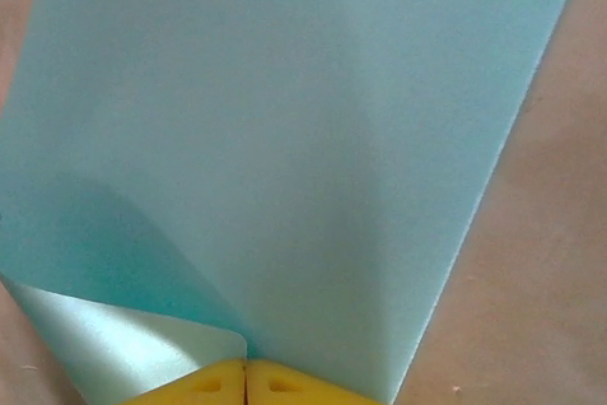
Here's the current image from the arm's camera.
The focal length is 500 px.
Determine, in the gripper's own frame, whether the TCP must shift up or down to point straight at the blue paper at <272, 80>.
up
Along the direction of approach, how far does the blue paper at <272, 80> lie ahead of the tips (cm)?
1.2
